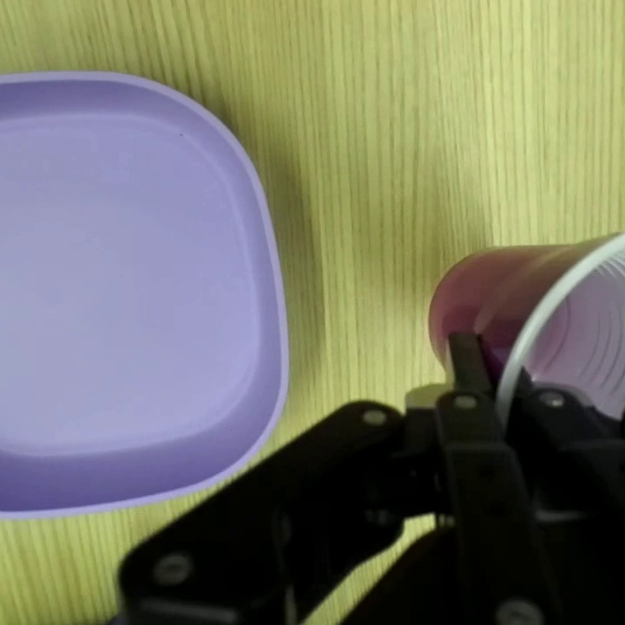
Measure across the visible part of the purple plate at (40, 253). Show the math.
Physical size ≈ 18.4 cm
Opposite edges: (11, 75), (75, 512)
Size in the image = √((75 - 11)² + (512 - 75)²) = 442 px
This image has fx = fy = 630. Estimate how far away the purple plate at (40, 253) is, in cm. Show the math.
Depth = focal length × physical size / size in the image = 630 × 18.4 / 442 = 26.2 cm
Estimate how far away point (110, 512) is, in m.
0.319
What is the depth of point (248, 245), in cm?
28.5
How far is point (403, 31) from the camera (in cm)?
27.0
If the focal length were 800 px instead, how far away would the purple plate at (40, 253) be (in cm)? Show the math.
Depth = focal length × physical size / size in the image = 800 × 18.4 / 442 = 33.3 cm
